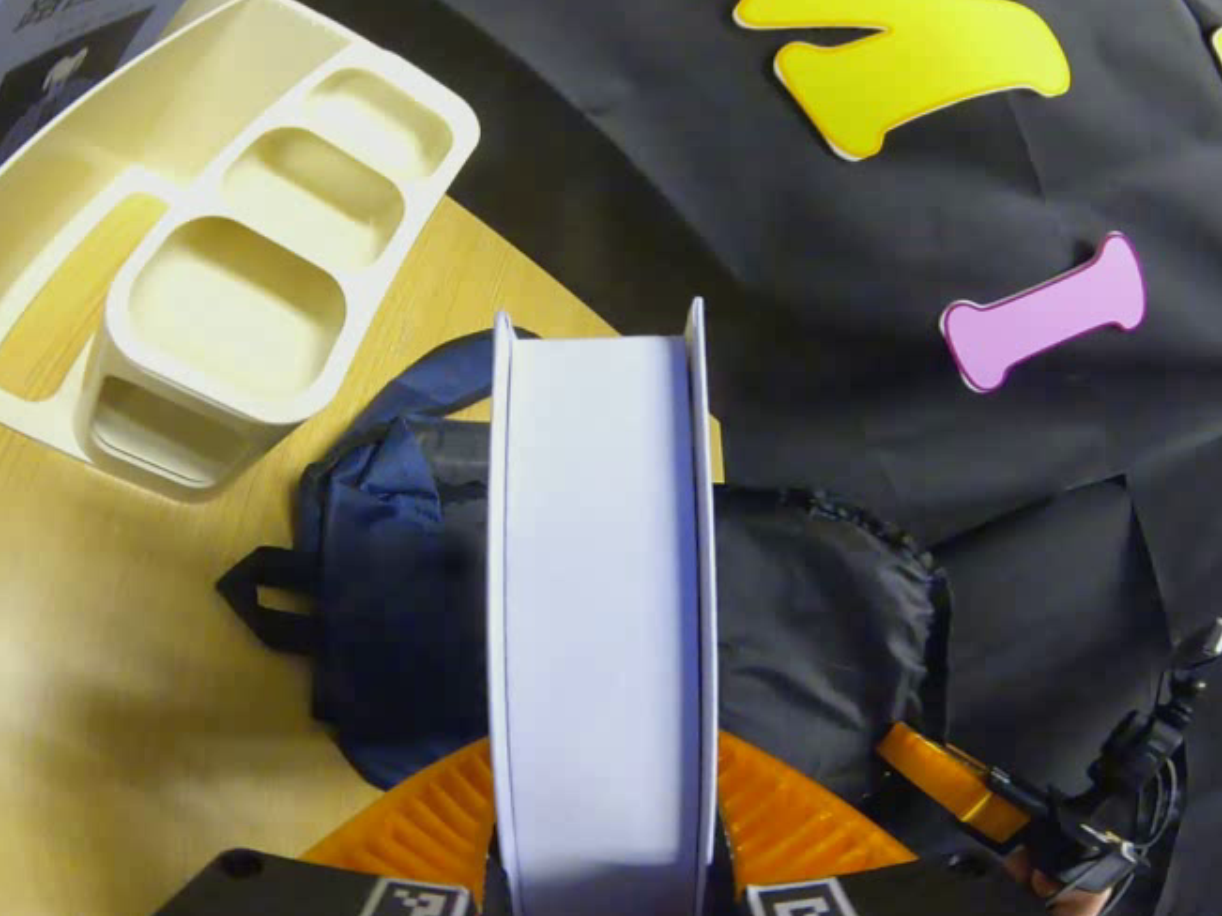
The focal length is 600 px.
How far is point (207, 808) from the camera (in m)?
0.21
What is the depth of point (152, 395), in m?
0.20
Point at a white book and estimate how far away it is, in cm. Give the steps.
Pixel: (603, 526)
Endpoints: (488, 670), (716, 670)
Span in pixels = 716 - 488 = 228 px
Real span ~ 4.3 cm
Distance from the camera = focal length * real span / span in pixels = 600 * 4.3 / 228 = 11.3 cm
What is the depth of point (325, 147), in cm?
22.1
